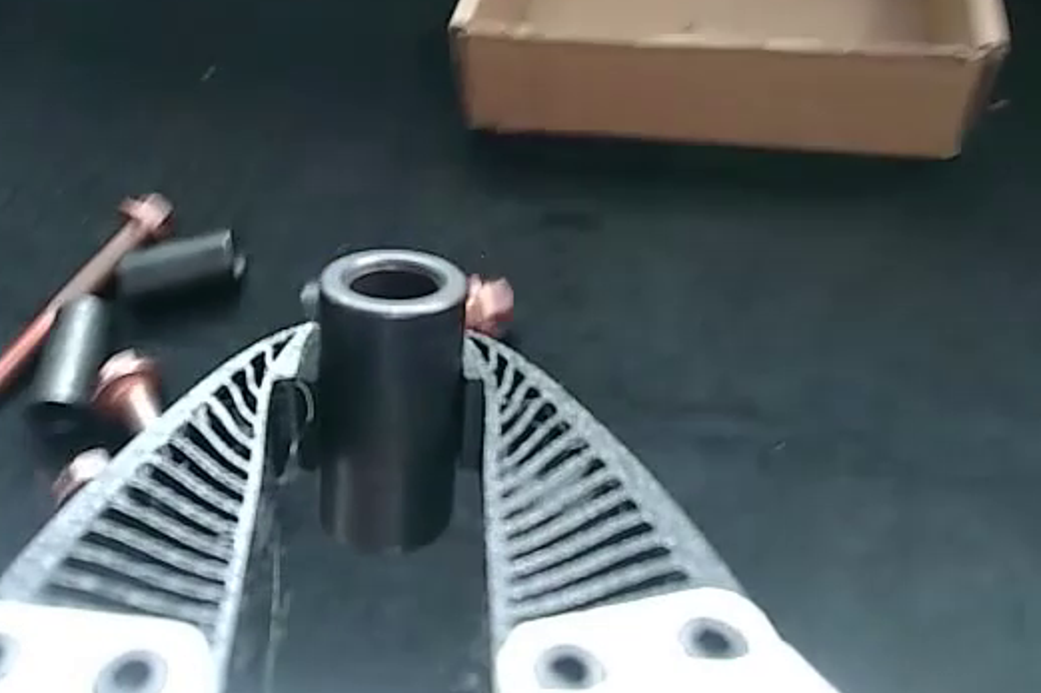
Input: Judging by the image, how wide do you think the dark sleeve at (x=388, y=396) is? Report lengths in mm. Just the number.
Output: 20
Input: Let me know the length of the dark sleeve at (x=388, y=396). Report lengths in mm. Just the number.
Output: 41
Input: What's the distance from my viewpoint to the dark sleeve at (x=388, y=396)? Report lengths in mm. Just the number.
Output: 116
